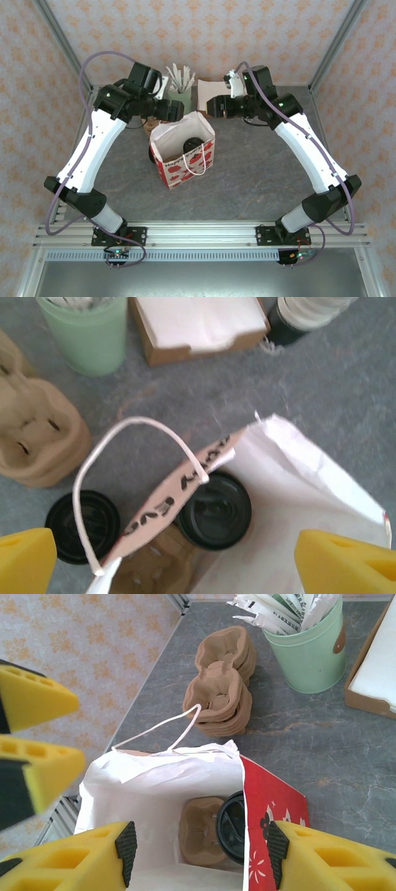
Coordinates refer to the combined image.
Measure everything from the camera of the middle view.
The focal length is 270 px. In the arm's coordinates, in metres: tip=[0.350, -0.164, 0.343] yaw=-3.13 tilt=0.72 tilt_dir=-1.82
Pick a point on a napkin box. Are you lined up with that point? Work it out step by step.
Napkin box: at (195, 311)
Going straight down, the gripper lands at: (149, 526)
Gap right in the image ≈ 0.095 m
Gap up in the image ≈ 0.321 m
Image right, in the arm's axes = (cos(yaw), sin(yaw)) = (cos(-3.13), sin(-3.13)) = (-1.000, -0.012)
Image up, in the arm's axes = (-sin(yaw), cos(yaw)) = (0.012, -1.000)
Move = gap right × image right + gap up × image up = 0.095 × (-1.000, -0.012) + 0.321 × (0.012, -1.000) = (-0.091, -0.322) m
New position = tip + move = (0.350, -0.164) + (-0.091, -0.322) = (0.259, -0.486) m
Distance to move = √((-0.091)² + (-0.322)²) = 0.335 m
Lined up (within 0.02 m)? 0.335 ≥ 0.02, so no
